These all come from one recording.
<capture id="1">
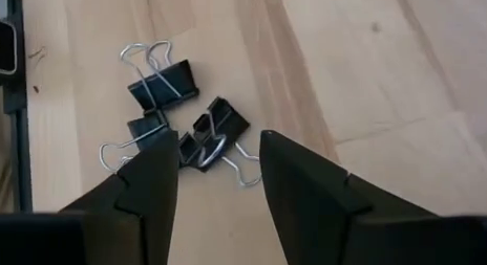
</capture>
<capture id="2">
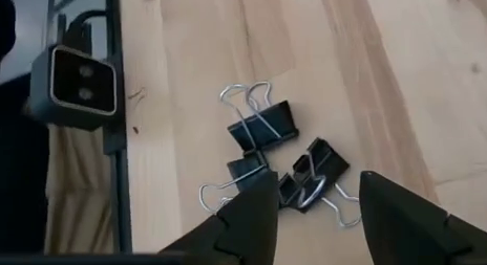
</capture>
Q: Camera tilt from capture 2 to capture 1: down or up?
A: down
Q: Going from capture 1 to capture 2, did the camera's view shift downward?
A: no
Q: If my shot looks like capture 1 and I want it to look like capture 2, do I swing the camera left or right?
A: left
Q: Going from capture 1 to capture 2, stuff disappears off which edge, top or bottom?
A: bottom
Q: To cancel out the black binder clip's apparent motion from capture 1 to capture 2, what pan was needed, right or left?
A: right
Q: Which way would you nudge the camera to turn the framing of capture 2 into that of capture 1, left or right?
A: right
